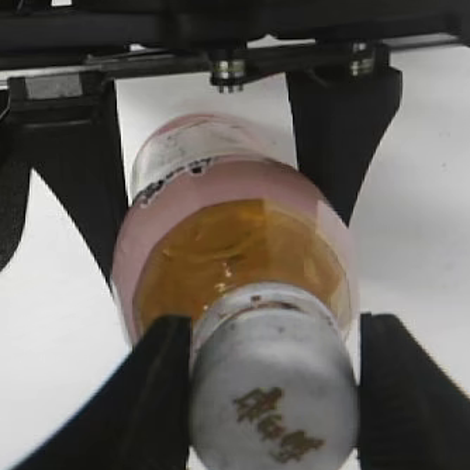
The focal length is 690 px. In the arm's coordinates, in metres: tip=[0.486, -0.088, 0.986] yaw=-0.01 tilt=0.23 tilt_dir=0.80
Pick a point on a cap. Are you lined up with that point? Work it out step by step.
Cap: pixel (272, 404)
Going straight down, the gripper lands at: (278, 370)
Gap right in the picture ≈ -0.002 m
Gap up in the picture ≈ -0.002 m
Picture right, in the arm's axes = (cos(yaw), sin(yaw)) = (cos(-0.01), sin(-0.01)) = (1.000, -0.010)
Picture up, in the arm's axes = (-sin(yaw), cos(yaw)) = (0.010, 1.000)
Move = gap right · picture right + gap up · picture up = -0.002 · (1.000, -0.010) + (-0.002) · (0.010, 1.000) = (-0.002, -0.002) m
New position = tip + move = (0.486, -0.088) + (-0.002, -0.002) = (0.484, -0.090) m
Distance to move = √((-0.002)² + (-0.002)²) = 0.003 m
Lined up (within 0.02 m)? 0.003 < 0.02, so yes
